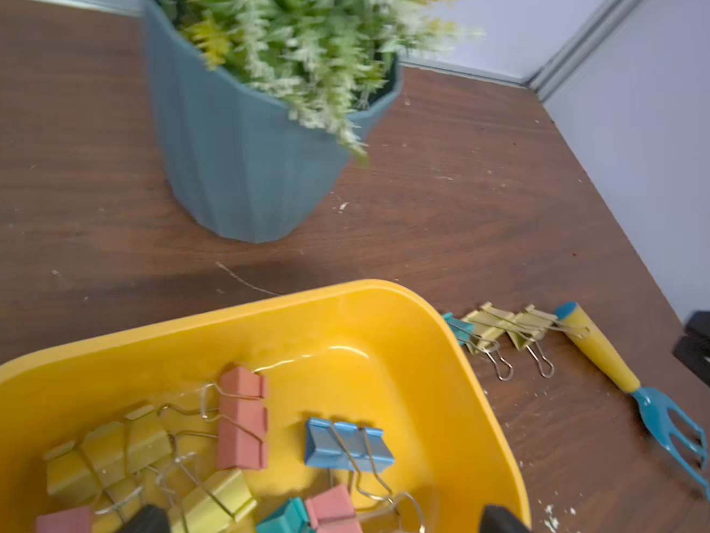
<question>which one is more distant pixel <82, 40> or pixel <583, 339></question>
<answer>Pixel <583, 339>.</answer>
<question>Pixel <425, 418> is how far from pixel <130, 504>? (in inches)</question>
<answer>6.9 in.</answer>
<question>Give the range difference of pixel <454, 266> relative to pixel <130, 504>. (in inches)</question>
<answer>7.7 in.</answer>
